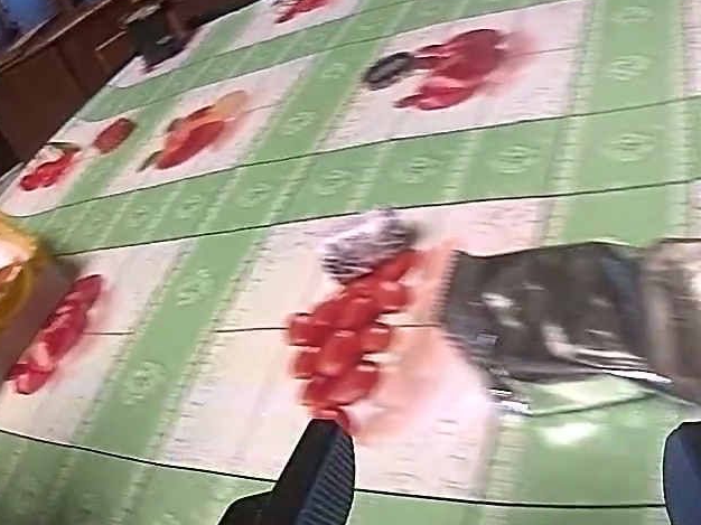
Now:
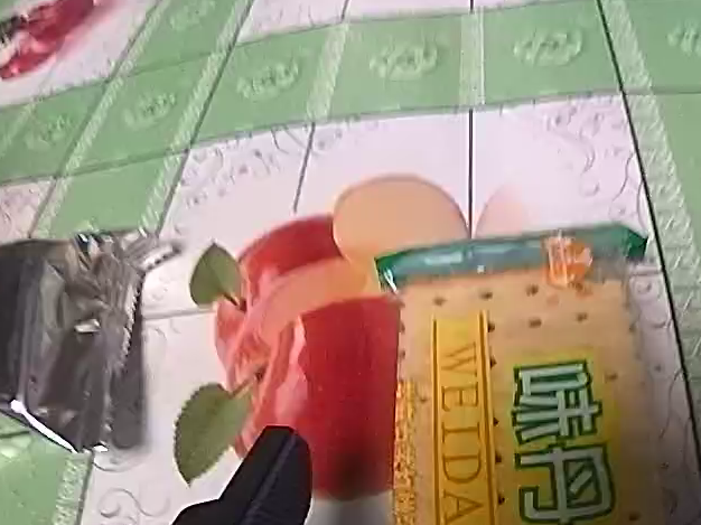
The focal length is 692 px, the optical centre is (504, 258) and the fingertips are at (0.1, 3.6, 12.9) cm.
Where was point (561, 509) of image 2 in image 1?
out of view
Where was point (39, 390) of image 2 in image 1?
[670, 360]
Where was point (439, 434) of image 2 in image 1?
out of view
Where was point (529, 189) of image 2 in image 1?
out of view
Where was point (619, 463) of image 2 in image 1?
out of view
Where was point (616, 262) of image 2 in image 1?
out of view
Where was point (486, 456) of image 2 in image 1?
out of view
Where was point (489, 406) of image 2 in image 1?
out of view
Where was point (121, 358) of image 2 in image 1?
out of view
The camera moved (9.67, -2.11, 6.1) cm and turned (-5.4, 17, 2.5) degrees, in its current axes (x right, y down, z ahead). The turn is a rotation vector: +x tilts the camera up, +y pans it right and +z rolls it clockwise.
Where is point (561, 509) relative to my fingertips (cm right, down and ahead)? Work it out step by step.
In image 1: out of view, so can't triangulate
Depth ~ 10.9 cm
Right of the camera ~ 0.9 cm
Down from the camera ~ 4.2 cm
From the fingertips = (right, down, depth) - fingertips = (0.9, 4.2, 10.9) - (0.1, 3.6, 12.9) = (0.8, 0.6, -2.0) cm
If I closed now, would that point be between the fingertips? yes
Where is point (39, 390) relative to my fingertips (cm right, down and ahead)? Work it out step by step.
In image 1: (670, 360)
Lens distortion: too large to triangulate
Depth ~ 13.0 cm
Right of the camera ~ -10.6 cm
Down from the camera ~ 3.0 cm
From the fingertips = (right, down, depth) - fingertips = (-10.6, 3.0, 13.0) - (0.1, 3.6, 12.9) = (-10.7, -0.6, 0.1) cm
If I closed now, would that point be between the fingertips? no
